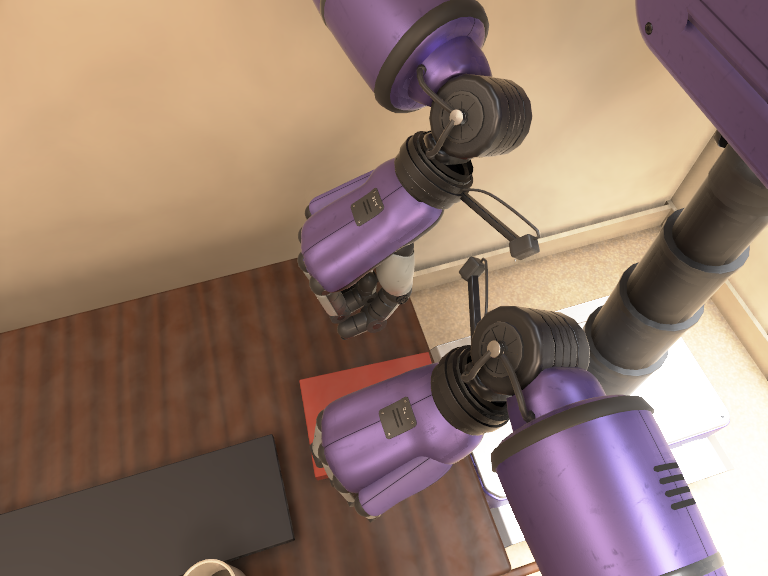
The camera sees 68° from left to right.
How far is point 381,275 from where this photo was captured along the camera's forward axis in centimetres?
67.9

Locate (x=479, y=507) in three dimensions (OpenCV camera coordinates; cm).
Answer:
(14.3, 32.9, 84.9)

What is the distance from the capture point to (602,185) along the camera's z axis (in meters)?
1.806

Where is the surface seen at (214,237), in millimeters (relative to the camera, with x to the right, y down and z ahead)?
(-438, -130, 1461)

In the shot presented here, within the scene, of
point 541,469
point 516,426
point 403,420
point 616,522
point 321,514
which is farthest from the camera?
point 321,514

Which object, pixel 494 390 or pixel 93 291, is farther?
pixel 93 291

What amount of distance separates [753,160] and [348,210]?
1.473 feet

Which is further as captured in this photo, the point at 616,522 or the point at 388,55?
the point at 388,55

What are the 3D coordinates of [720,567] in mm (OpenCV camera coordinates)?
(240, 200, 405)

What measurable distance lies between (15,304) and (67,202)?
1.356ft

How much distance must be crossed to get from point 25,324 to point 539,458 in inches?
60.77

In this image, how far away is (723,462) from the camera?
1482mm

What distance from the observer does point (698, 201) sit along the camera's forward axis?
80.7 cm

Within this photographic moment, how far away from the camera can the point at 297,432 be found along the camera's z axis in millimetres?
910

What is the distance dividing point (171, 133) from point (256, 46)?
260 mm

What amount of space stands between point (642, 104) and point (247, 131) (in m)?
1.049

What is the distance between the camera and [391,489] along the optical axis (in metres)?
0.594

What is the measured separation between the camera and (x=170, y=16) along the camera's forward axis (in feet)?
3.136

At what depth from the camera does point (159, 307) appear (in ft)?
3.380

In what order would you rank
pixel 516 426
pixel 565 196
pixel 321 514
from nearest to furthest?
pixel 516 426 < pixel 321 514 < pixel 565 196

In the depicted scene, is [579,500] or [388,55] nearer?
[579,500]

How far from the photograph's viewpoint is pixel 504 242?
1924 mm

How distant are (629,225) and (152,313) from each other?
1.650 m
